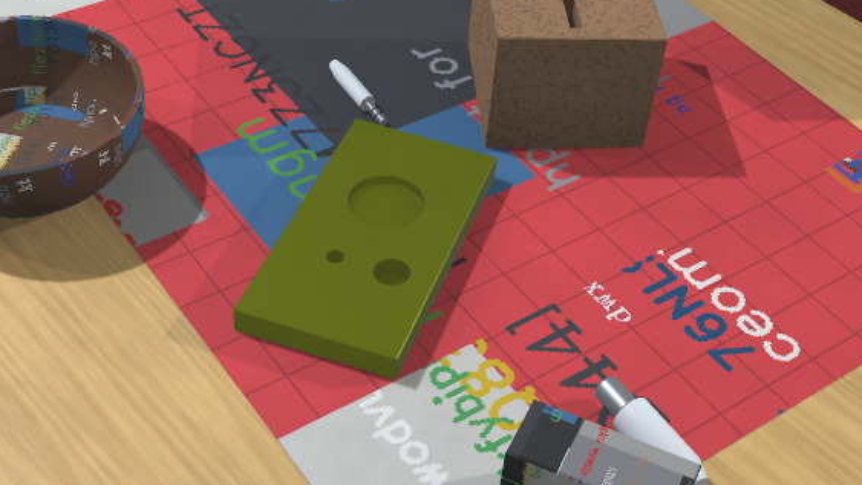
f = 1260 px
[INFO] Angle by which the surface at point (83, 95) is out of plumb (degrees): 38
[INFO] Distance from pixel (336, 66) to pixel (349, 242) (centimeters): 11
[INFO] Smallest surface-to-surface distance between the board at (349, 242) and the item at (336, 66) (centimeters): 1
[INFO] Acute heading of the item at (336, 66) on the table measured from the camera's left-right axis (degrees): 59
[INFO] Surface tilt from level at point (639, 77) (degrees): 90
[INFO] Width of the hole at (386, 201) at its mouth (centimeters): 3
